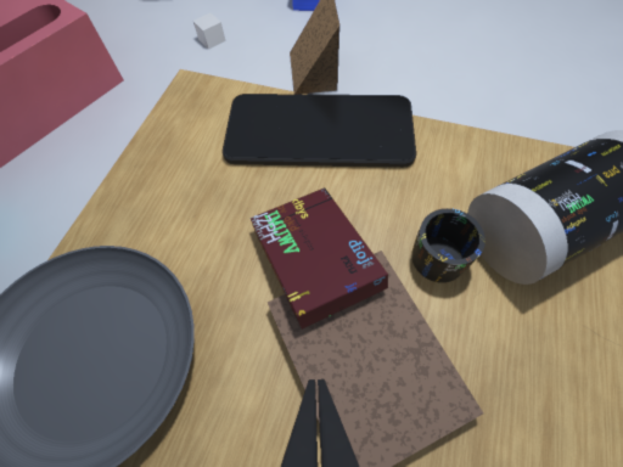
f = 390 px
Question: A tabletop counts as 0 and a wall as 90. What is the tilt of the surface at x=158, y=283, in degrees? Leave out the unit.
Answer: 34

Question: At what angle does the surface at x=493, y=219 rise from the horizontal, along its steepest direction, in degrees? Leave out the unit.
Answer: 90

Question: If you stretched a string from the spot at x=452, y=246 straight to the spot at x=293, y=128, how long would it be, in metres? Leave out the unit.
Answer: 0.16

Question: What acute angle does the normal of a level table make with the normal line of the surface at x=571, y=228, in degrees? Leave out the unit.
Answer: 35

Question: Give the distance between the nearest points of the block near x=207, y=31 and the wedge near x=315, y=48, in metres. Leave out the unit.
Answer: 0.07

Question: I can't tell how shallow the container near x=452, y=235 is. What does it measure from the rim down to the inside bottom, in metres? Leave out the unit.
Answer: 0.03

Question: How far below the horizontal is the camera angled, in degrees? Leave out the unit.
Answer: 61

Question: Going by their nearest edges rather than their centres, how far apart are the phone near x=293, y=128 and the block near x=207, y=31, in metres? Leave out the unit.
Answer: 0.08

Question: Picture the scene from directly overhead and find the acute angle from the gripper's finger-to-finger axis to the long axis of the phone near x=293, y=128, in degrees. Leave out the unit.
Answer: 4

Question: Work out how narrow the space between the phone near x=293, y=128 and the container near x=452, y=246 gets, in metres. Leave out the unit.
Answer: 0.06

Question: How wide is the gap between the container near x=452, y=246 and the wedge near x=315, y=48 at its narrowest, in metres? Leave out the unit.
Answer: 0.16

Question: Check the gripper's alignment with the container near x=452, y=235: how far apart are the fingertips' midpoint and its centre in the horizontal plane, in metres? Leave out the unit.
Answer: 0.13

